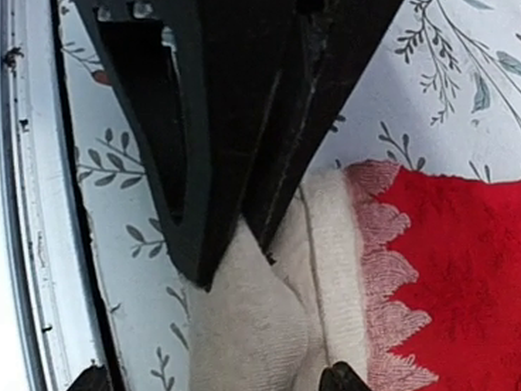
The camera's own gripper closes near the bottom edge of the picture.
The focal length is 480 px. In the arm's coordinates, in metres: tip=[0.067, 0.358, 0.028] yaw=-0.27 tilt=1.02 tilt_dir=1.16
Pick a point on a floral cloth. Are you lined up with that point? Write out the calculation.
Floral cloth: pixel (483, 85)
Spot straight below the gripper: (217, 387)
Gap right in the image ≈ 0.131 m
Gap up in the image ≈ 0.117 m
Image right, in the arm's axes = (cos(yaw), sin(yaw)) = (cos(-0.27), sin(-0.27)) = (0.964, -0.267)
Image up, in the arm's axes = (-sin(yaw), cos(yaw)) = (0.267, 0.964)
Move = gap right × image right + gap up × image up = 0.131 × (0.964, -0.267) + 0.117 × (0.267, 0.964) = (0.158, 0.078) m
Goal = tip + move = (0.067, 0.358) + (0.158, 0.078) = (0.225, 0.436) m
Length of the move = √(0.158² + 0.078²) = 0.176 m
Lined up (within 0.02 m)? 0.176 ≥ 0.02, so no
